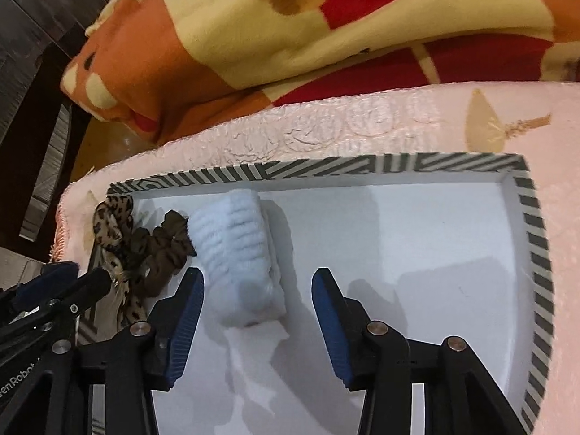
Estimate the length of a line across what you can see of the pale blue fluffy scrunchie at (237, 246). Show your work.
Actual size ≈ 8.2 cm
Edges: (219, 194), (252, 324)
Size in pixels = √((252 − 219)² + (324 − 194)²) = 134 px
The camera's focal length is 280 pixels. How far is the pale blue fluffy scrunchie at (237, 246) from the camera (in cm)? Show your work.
Depth = focal length × actual size / size in pixels = 280 × 8.2 / 134 = 17.1 cm
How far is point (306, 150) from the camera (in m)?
0.190
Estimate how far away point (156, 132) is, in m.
0.244
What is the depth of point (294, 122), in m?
0.188
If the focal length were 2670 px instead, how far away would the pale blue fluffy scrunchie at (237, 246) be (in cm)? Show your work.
Depth = focal length × actual size / size in pixels = 2670 × 8.2 / 134 = 163.4 cm
